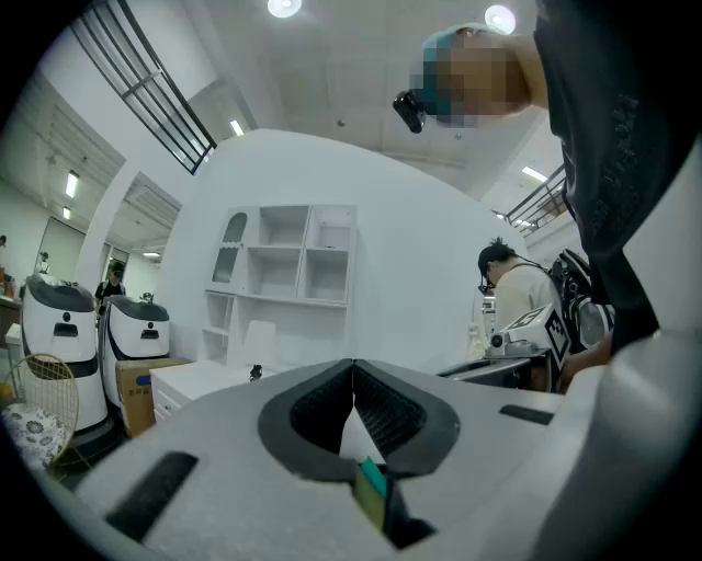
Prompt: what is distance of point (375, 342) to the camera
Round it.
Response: ~1.1 metres

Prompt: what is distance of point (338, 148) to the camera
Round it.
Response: ~1.5 metres

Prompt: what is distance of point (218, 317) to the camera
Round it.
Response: ~1.0 metres

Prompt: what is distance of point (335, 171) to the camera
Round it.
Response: ~1.4 metres

